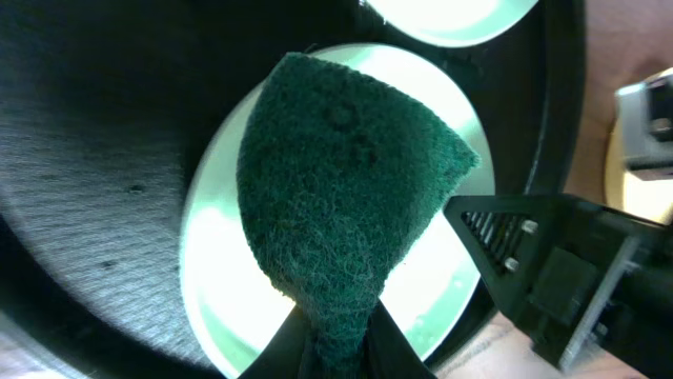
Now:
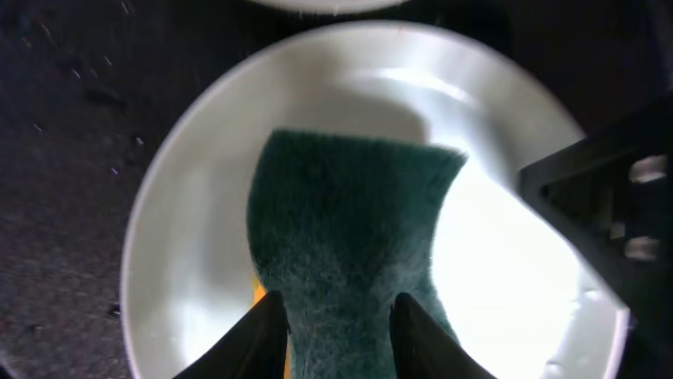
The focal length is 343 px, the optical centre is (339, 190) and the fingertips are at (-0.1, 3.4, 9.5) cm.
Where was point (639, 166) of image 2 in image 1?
[529, 223]
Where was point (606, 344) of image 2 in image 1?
[454, 311]
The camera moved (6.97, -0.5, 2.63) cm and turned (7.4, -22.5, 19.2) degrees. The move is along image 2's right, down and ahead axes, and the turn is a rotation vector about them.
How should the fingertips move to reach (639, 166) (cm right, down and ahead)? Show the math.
Same point in image 1: (529, 223)
Lens distortion: small
Without the rotation = (529, 223) rotated by (-7.4, 22.5, -19.2) degrees = (781, 170)
Shift in x = 781 - 639 = 142 px
Pixels from centre = 781 - 339 = 442 px
Depth = (focal length × move right - pixels from centre × move ahead) / shift = (343 × 6.97 - 442 × 2.63) / 142 = (2390.71 - 1162.46) / 142 = 1228.25 / 142 = 8.6 cm
Right of the camera = (x - centre x) × depth / focal length = (639 - 339) × 8.6 / 343 = 7.5 cm
Down from the camera = (y - centre y) × depth / focal length = (166 - 190) × 8.6 / 343 = -0.6 cm
Offset = (right, down, depth) - fingertips = (7.5, -0.6, 8.6) - (-0.1, 3.4, 9.5) = (7.6, -4.0, -0.9) cm
Would closing now pinch that exact spot? no
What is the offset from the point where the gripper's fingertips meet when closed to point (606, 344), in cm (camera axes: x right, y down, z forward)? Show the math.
Same point in image 1: (454, 311)
Lens distortion: small
Without the rotation = (454, 311) rotated by (-7.4, 22.5, -19.2) degrees = (710, 318)
Shift in x = 710 - 606 = 104 px
Pixels from centre = 710 - 339 = 371 px
Depth = (focal length × move right - pixels from centre × move ahead) / shift = (343 × 6.97 - 371 × 2.63) / 104 = (2390.71 - 975.73) / 104 = 1414.98 / 104 = 13.6 cm
Right of the camera ≈ 10.8 cm
Down from the camera ≈ 6.2 cm
Offset = (right, down, depth) - fingertips = (10.8, 6.2, 13.6) - (-0.1, 3.4, 9.5) = (10.9, 2.8, 4.1) cm
Would closing now pinch that exact spot? no
